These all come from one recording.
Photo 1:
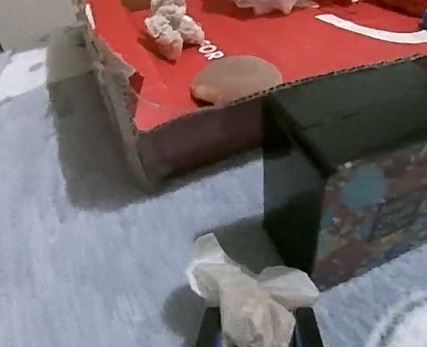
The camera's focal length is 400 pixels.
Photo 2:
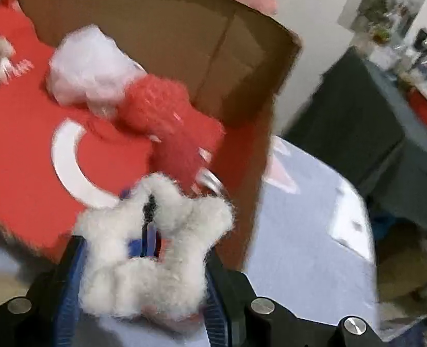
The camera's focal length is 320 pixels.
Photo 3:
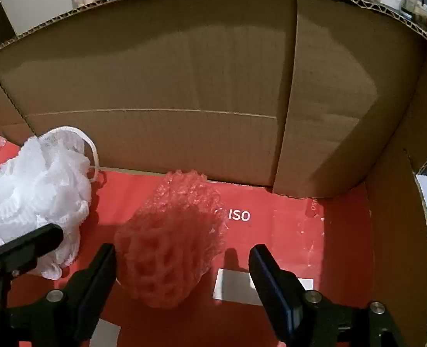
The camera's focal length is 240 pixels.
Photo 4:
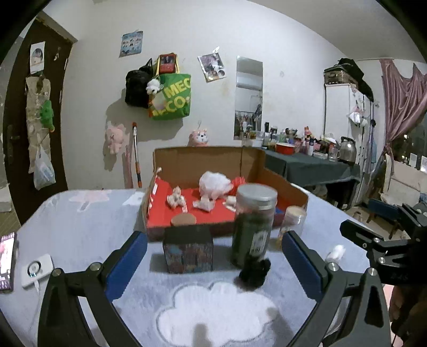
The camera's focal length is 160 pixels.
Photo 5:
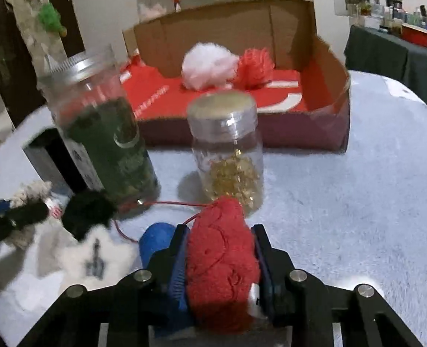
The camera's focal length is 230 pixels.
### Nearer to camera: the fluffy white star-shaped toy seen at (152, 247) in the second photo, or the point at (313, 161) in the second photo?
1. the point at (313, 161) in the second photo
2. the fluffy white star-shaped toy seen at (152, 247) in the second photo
2.

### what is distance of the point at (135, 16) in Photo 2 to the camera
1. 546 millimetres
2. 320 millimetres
2.

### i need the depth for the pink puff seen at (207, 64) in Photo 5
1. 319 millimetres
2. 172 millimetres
1.

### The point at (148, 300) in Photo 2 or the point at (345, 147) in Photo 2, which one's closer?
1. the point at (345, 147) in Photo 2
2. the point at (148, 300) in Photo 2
2.

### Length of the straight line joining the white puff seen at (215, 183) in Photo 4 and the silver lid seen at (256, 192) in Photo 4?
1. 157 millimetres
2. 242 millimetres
2.

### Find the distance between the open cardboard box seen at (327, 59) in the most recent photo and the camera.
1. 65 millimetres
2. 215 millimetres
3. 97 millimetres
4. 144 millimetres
2.

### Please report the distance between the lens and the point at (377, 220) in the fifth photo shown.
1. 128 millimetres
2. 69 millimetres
1.

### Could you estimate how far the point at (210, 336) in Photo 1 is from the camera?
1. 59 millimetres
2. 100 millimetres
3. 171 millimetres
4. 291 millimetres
2.

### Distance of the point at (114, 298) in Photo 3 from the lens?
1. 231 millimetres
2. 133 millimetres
2.

